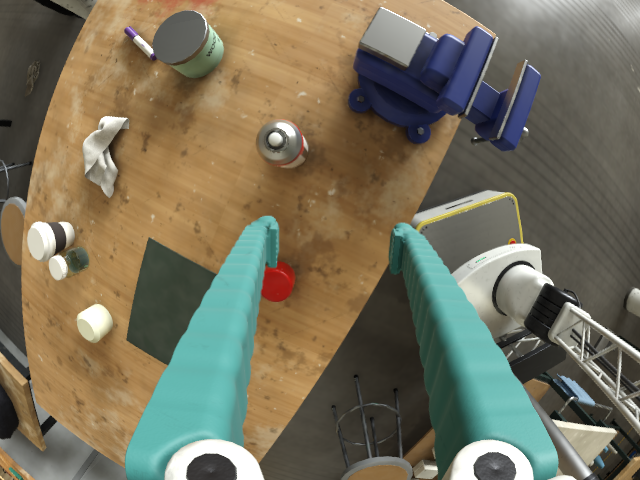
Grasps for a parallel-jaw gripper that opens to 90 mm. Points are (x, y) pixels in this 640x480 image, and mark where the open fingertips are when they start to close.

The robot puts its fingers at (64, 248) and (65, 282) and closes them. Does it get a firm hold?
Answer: Yes

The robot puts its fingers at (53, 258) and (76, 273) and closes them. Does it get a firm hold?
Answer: No

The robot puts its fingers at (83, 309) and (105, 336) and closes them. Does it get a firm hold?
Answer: Yes

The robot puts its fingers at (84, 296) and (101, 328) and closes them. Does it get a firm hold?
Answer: No

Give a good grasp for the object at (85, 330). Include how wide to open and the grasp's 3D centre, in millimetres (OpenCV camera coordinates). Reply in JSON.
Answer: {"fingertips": [[84, 308], [104, 338]], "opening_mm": 90, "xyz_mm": [-560, 207, 567]}

